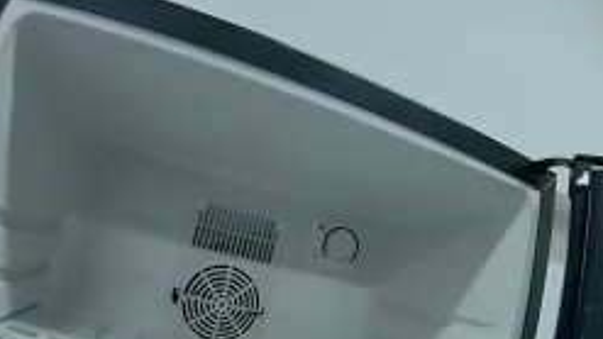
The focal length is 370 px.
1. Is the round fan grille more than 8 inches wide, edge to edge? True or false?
False.
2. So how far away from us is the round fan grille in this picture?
14.6 inches.
